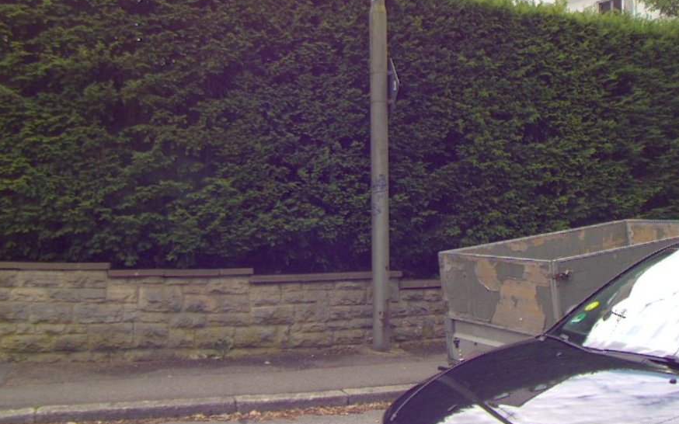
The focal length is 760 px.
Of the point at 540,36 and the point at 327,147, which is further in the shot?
the point at 540,36

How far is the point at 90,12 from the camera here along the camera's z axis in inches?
277

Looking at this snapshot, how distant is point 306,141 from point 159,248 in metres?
1.78

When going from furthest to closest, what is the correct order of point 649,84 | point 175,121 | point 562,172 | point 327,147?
point 649,84
point 562,172
point 327,147
point 175,121

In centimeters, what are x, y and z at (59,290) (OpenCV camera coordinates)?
(-252, 68, 689)

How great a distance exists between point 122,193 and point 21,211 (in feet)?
2.86

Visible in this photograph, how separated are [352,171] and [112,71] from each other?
2513 millimetres

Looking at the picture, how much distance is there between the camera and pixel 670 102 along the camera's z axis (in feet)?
32.5

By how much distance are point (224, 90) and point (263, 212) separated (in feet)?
4.87

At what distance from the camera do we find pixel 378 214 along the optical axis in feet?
25.0

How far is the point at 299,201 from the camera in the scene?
765cm

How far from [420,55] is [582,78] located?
2.21 m

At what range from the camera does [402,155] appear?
8.10 m

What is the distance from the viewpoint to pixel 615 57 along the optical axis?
30.9ft

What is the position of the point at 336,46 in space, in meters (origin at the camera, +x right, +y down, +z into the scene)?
(-0.04, -1.61, 7.74)

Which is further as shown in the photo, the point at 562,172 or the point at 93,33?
the point at 562,172

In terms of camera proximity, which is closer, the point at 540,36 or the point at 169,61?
the point at 169,61

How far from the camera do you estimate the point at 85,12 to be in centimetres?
703

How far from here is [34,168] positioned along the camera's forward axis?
6.82 meters

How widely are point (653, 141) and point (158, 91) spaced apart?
6349 mm

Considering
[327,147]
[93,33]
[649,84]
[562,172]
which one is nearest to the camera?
[93,33]

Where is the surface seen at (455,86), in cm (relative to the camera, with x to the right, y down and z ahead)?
(127, -132, 839)

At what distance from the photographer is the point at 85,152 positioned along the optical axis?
688 centimetres
